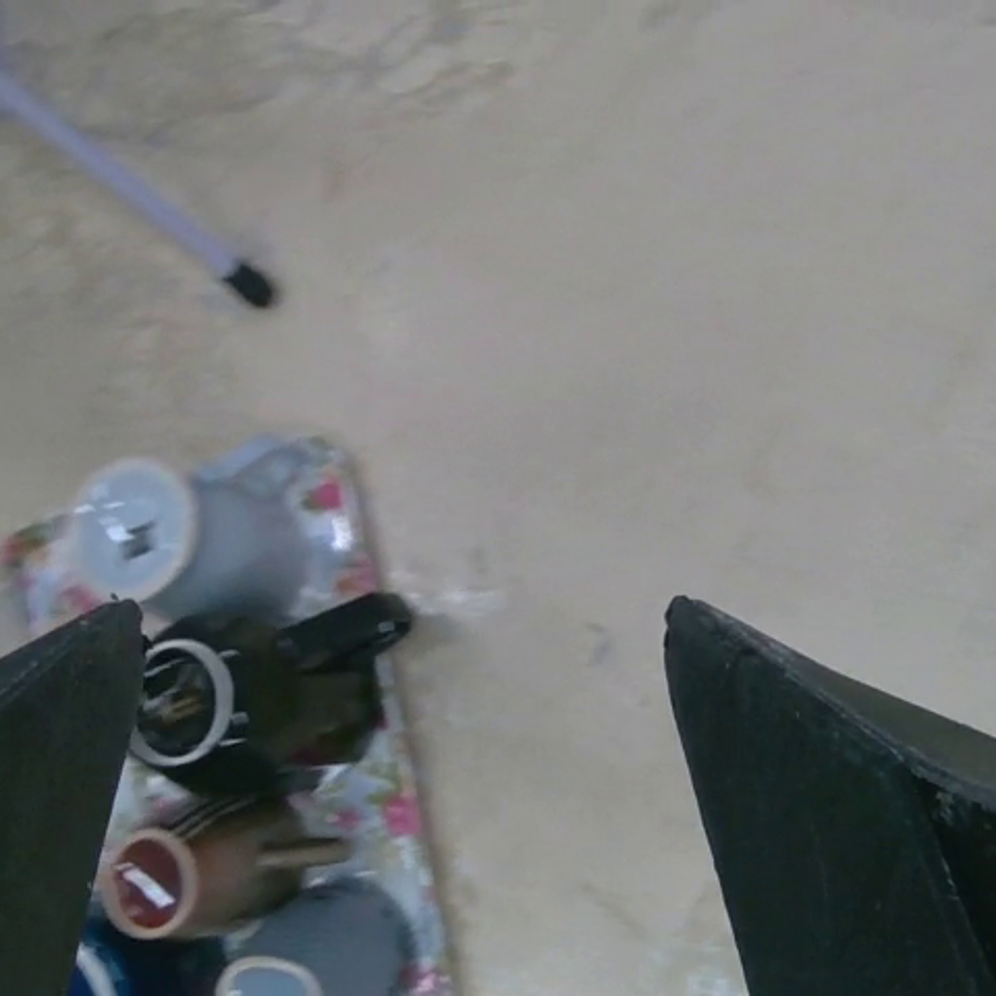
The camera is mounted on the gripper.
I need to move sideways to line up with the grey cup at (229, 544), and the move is 3.1 inches left.
